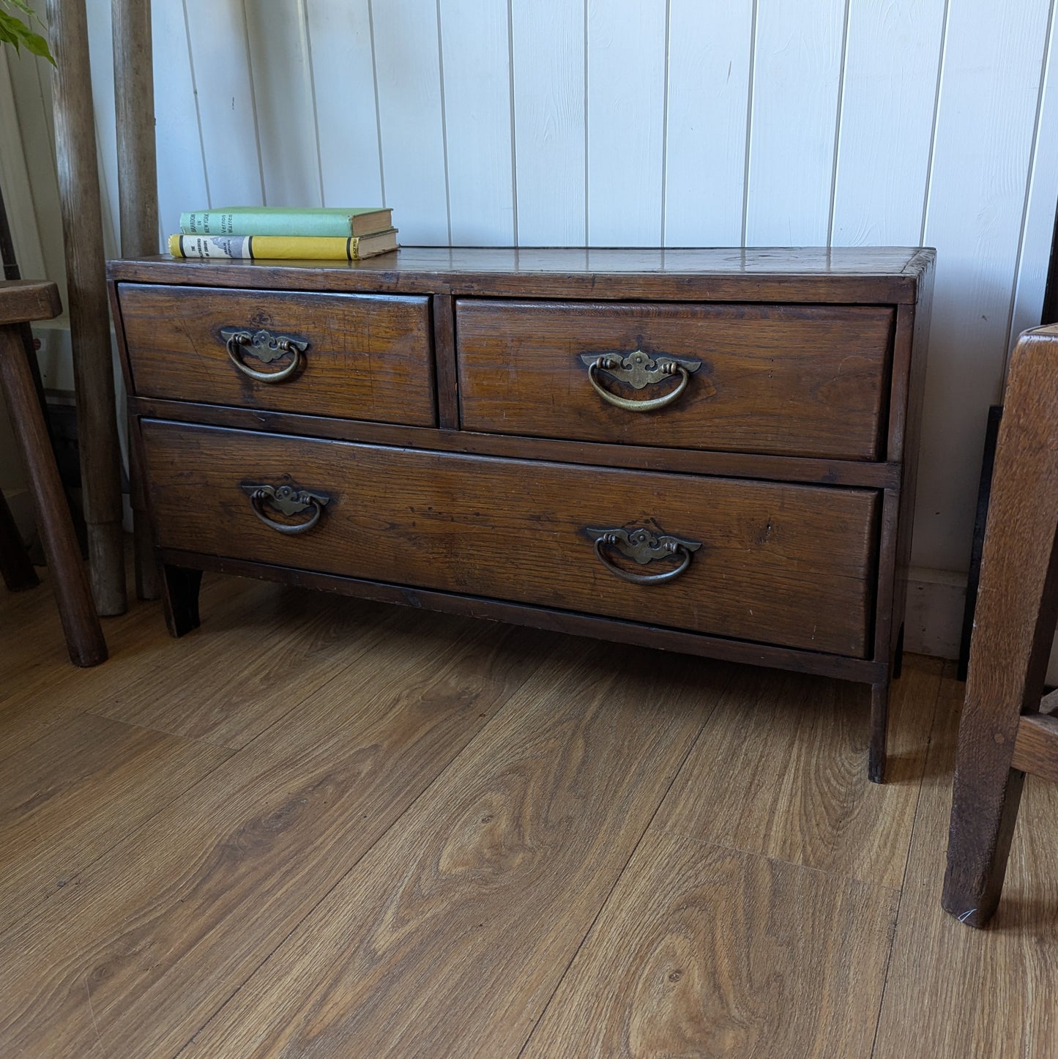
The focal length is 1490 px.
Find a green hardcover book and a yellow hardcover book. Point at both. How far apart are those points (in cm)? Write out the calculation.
Green hardcover book: pixel (286, 220), depth ~ 126.3 cm
Yellow hardcover book: pixel (284, 247), depth ~ 125.8 cm
Gap across the image ~ 2.3 cm
Depth gap = 126.3 - 125.8 = 0.5 cm
Straight-line distance = sqrt(gap across the image**2 + depth gap**2) = sqrt(2.3**2 + 0.5**2) = 2.4 cm
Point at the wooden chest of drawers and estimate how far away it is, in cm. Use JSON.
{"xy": [548, 439], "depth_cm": 116.5}
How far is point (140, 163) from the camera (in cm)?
141.5
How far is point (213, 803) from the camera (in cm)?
115.3
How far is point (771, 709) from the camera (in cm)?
126.3
